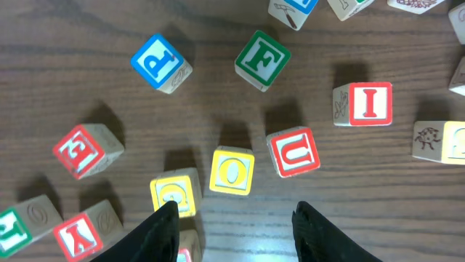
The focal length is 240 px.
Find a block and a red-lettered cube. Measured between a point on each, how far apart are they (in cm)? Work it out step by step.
Block: at (264, 57), depth ≈ 16.5 cm
Red-lettered cube: at (89, 148), depth ≈ 17.1 cm
Gap in the image plane ≈ 14.2 cm
Depth gap = 17.1 - 16.5 = 0.6 cm
Distance = √(gap in the image plane² + depth gap²) = √(14.2² + 0.6²) = 14.2 cm
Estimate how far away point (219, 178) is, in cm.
16.9
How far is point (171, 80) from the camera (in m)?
0.174
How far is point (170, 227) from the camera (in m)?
0.083
